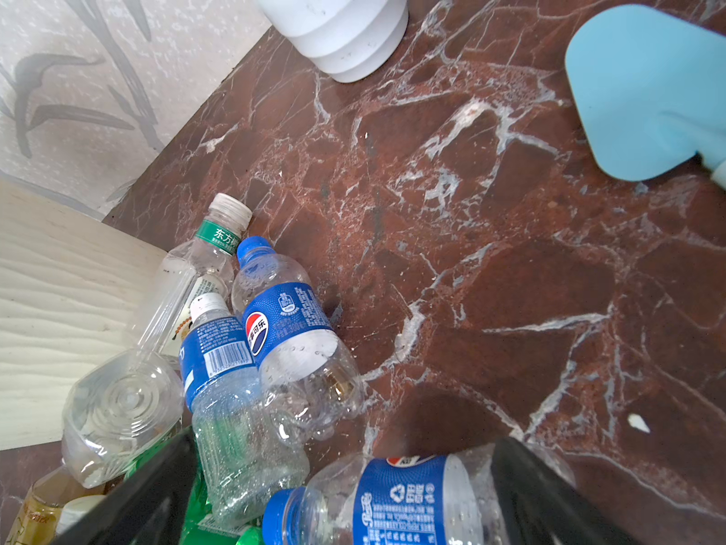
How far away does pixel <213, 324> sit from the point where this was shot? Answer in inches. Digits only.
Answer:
8.8
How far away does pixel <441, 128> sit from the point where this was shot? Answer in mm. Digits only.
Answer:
241
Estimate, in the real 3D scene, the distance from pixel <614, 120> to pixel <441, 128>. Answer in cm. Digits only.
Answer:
10.2
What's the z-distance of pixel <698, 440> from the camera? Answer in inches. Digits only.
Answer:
5.5
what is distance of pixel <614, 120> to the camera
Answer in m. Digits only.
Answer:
0.177
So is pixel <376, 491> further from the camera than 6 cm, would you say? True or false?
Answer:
true
